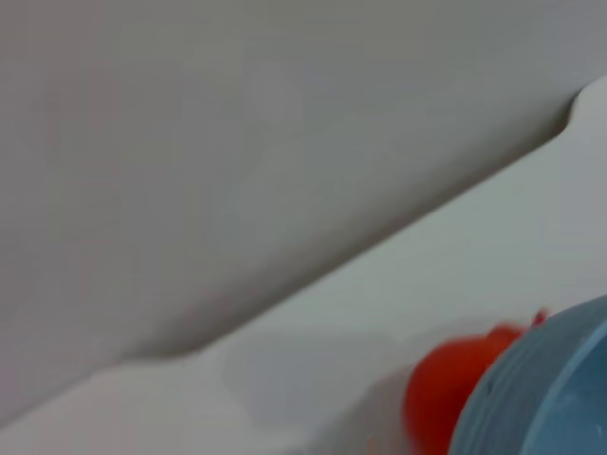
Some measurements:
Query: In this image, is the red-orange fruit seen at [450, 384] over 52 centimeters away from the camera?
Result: Nope.
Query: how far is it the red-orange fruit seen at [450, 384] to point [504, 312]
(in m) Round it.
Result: Approx. 0.09 meters.
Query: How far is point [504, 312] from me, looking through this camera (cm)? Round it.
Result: Approx. 34 centimeters.
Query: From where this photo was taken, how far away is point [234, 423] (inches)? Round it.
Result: Approx. 13 inches.
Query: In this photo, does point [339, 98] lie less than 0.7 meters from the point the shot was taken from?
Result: Yep.
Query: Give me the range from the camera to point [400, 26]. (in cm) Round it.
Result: Approx. 28 centimeters.
